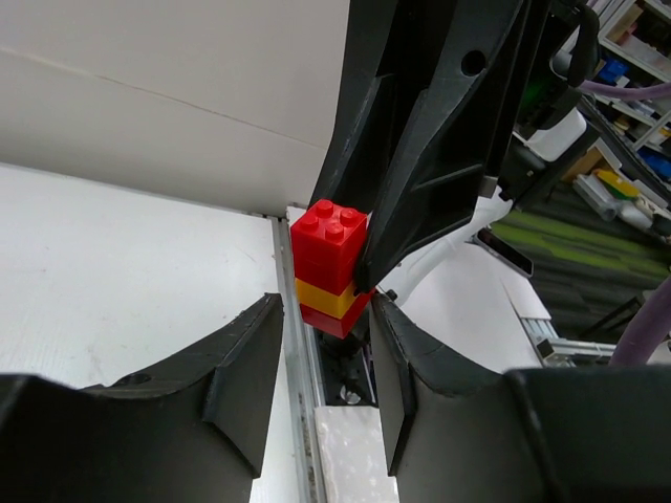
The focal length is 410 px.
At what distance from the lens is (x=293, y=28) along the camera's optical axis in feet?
1.87

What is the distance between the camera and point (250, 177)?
73.5 centimetres

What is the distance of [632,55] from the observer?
3.73 m

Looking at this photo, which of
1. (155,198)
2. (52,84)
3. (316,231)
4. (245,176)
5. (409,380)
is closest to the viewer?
(409,380)

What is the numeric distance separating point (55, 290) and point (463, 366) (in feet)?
1.82

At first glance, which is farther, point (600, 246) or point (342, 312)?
point (600, 246)

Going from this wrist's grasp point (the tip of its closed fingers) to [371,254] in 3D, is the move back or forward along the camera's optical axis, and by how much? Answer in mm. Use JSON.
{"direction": "back", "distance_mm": 29}

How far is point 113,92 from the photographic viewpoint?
585mm

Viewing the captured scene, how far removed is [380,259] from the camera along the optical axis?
126 mm

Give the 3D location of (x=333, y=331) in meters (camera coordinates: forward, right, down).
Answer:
(0.133, -0.001, 0.024)

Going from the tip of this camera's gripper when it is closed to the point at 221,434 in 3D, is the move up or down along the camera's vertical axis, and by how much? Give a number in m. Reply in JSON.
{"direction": "down", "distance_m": 0.017}

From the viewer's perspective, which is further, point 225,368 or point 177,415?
point 225,368

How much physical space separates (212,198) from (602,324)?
2610mm

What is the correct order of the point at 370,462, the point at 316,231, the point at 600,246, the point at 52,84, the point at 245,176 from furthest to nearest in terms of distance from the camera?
the point at 600,246 > the point at 245,176 > the point at 52,84 > the point at 370,462 > the point at 316,231

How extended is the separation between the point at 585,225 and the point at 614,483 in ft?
14.52

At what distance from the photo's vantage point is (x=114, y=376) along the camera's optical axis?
45.8cm

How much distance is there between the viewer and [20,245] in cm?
51.2

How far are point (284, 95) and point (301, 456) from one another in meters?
0.52

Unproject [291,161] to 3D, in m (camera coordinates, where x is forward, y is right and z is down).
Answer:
(0.729, -0.083, -0.169)

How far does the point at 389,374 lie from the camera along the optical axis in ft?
0.29

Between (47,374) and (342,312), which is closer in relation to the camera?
(342,312)

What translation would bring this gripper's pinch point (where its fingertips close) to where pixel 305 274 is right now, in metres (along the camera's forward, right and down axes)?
(-0.029, -0.004, -0.011)

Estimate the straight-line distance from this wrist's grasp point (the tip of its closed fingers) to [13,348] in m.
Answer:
0.45

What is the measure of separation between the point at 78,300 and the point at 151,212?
0.19 meters

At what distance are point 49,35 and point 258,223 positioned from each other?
1.257ft

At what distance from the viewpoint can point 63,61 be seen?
1.788ft

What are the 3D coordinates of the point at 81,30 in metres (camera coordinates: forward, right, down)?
(0.524, -0.332, -0.292)
